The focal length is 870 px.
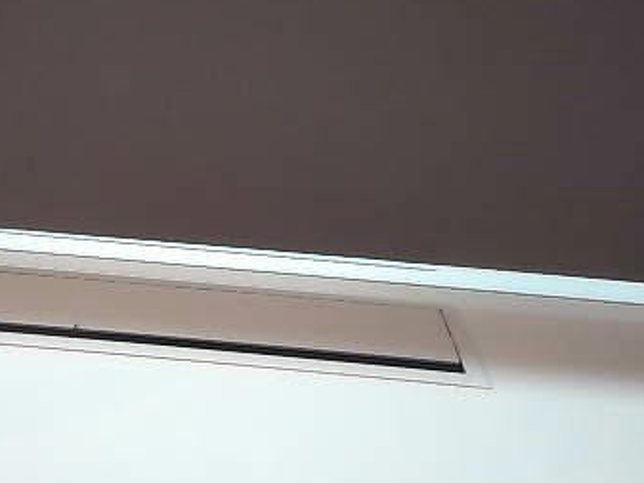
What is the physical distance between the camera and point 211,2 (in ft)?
1.94

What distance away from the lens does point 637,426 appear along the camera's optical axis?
525 mm

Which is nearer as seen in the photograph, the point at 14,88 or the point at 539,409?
the point at 539,409

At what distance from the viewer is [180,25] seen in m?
0.60

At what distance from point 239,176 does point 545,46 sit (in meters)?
0.23

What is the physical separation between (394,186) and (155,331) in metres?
0.21

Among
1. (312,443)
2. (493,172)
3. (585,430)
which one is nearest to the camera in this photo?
(312,443)

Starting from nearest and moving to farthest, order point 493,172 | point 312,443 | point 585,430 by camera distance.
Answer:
1. point 312,443
2. point 585,430
3. point 493,172

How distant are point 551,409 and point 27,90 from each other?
1.344 feet

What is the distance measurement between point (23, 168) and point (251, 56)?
190mm

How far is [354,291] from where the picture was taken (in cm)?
66.0

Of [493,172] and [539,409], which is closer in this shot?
[539,409]

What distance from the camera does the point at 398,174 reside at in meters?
0.65

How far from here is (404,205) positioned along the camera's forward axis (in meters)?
0.66

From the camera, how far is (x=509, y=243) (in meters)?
0.67

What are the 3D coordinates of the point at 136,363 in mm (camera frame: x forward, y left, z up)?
(521, 112, -74)

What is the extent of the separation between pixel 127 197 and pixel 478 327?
0.27 meters

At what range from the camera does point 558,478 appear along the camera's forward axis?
1.529ft

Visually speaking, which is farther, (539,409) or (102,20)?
(102,20)

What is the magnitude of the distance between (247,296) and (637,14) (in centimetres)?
33.2

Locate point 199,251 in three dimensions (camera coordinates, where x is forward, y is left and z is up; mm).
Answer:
(662, 94, -8)

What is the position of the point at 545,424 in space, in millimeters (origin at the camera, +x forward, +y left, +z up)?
(515, -125, -103)

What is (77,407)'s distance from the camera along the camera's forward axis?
470mm
